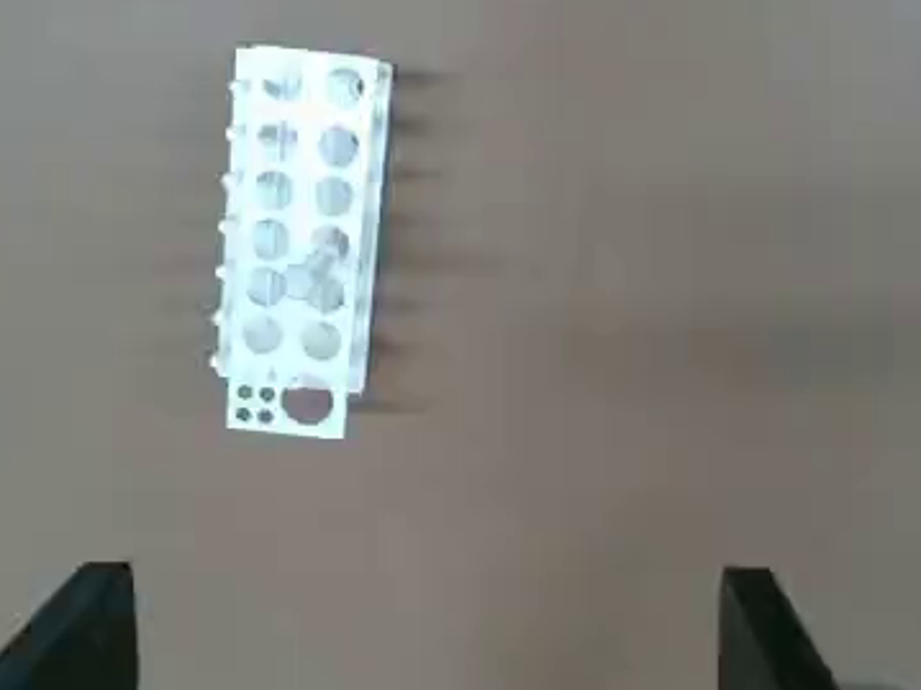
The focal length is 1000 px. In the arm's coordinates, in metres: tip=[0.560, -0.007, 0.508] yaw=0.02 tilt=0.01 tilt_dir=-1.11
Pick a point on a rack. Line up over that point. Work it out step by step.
Rack: at (306, 247)
Where the gripper would land: (484, 229)
Gap right in the picture ≈ -0.099 m
Gap up in the picture ≈ 0.001 m
Picture right, in the arm's axes = (cos(yaw), sin(yaw)) = (cos(0.02), sin(0.02)) = (1.000, 0.020)
Picture up, in the arm's axes = (-sin(yaw), cos(yaw)) = (-0.020, 1.000)
Move = gap right · picture right + gap up · picture up = -0.099 · (1.000, 0.020) + 0.001 · (-0.020, 1.000) = (-0.099, -0.001) m
Goal = tip + move = (0.560, -0.007) + (-0.099, -0.001) = (0.461, -0.008) m
Distance to move = √((-0.099)² + (-0.001)²) = 0.099 m
Lined up before moving (within 0.02 m)? 0.099 ≥ 0.02, so no
